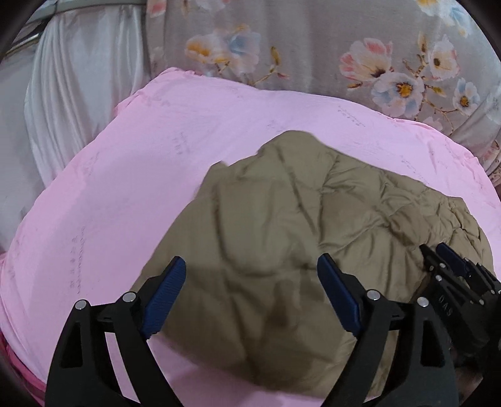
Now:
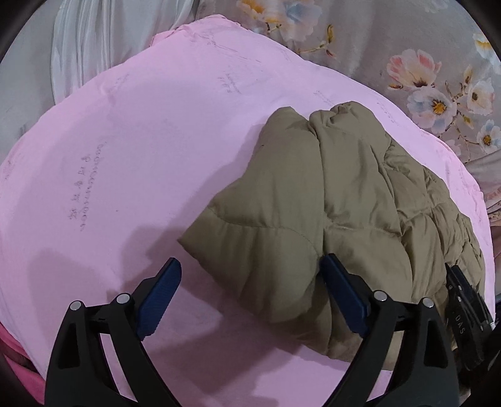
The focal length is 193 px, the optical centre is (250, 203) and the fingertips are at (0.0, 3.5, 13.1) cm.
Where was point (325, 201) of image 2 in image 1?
[227, 257]
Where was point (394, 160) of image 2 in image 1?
[336, 180]
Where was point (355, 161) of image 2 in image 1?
[261, 209]
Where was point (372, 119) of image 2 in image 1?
[307, 144]
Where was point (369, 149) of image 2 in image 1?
[286, 187]
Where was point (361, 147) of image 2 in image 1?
[272, 190]
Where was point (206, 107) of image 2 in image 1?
[161, 176]
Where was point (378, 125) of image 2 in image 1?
[317, 146]
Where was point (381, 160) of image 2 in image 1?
[317, 187]
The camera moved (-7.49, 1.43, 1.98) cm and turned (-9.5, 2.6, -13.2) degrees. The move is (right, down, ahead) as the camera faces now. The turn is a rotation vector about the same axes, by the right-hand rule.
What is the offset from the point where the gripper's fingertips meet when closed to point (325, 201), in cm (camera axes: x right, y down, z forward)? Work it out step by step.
In image 1: (227, 257)
Lens distortion: small
With the camera's turn undone = (227, 257) rotated by (9.5, -2.6, 13.2) degrees = (211, 217)
Shift in x = 211 - 325 = -114 px
Pixels from centre = 211 - 250 = -39 px
Depth = (focal length * move right - pixels from centre * move ahead) / shift = (193 * (-7.49) - (-39) * 1.98) / (-114) = (-1445.57 - (-77.22)) / (-114) = -1368.35 / (-114) = 12.0 cm
Right of the camera ≈ 5.0 cm
Down from the camera ≈ -0.1 cm
Offset = (right, down, depth) - fingertips = (5.0, -0.1, 12.0) - (0.0, 3.5, 13.1) = (5.0, -3.6, -1.1) cm
Between the fingers? no
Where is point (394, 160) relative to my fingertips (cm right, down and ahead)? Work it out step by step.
In image 1: (336, 180)
Lens distortion: too large to triangulate
Depth by eye ≈ 18.3 cm
Right of the camera ≈ 17.6 cm
Down from the camera ≈ -5.2 cm
Offset = (right, down, depth) - fingertips = (17.6, -5.2, 18.3) - (0.0, 3.5, 13.1) = (17.6, -8.7, 5.2) cm
Between the fingers? no
